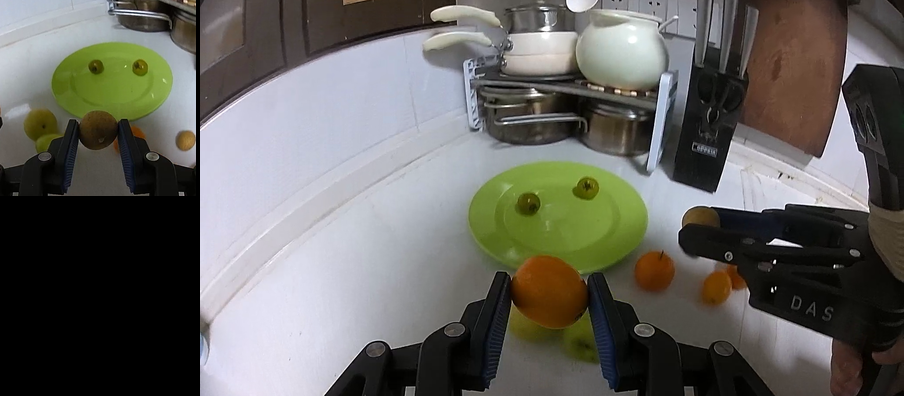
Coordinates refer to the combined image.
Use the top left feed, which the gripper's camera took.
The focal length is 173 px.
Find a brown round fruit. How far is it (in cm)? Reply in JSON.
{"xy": [98, 130], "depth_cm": 10.8}
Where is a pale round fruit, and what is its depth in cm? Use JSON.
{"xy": [186, 140], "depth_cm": 18.9}
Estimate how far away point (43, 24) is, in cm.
52.5
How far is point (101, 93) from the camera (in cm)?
29.6
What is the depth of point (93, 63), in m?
0.327
